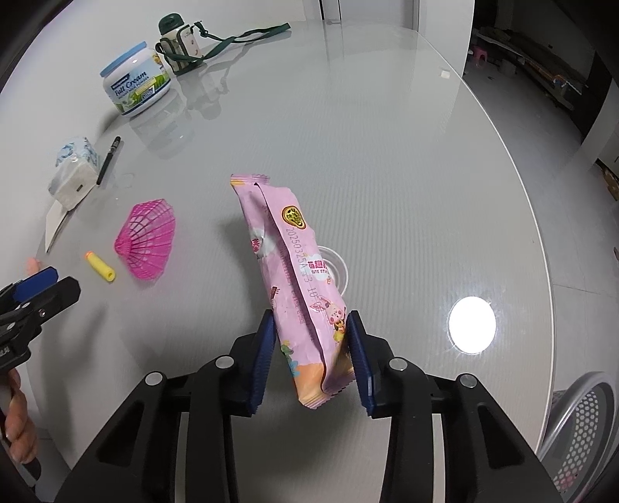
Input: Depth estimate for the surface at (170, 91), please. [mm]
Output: Approximately 359 millimetres
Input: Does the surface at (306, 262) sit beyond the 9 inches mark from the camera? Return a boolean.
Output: False
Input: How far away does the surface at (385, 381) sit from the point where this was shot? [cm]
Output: Approximately 7.0 centimetres
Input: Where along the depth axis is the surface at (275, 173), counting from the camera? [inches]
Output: Approximately 7.5 inches
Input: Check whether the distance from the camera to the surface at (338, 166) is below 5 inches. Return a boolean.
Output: False
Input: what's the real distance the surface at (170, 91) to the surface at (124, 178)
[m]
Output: Approximately 0.302 metres
